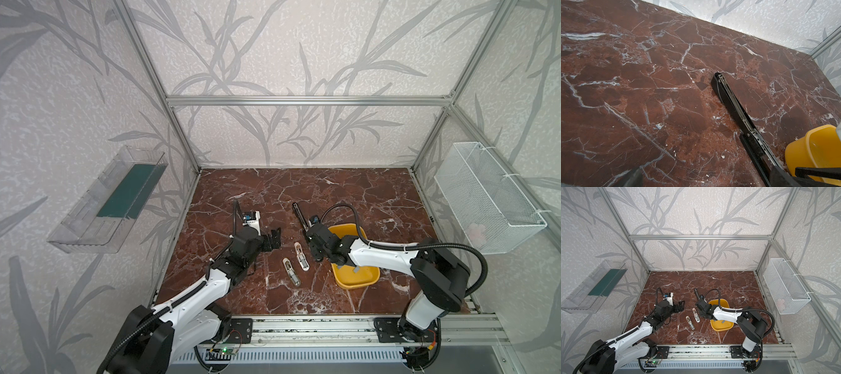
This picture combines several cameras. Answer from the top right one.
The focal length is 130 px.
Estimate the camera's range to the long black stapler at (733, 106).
approximately 26.6 cm
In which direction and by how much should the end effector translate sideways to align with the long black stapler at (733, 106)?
right by 6.0 cm
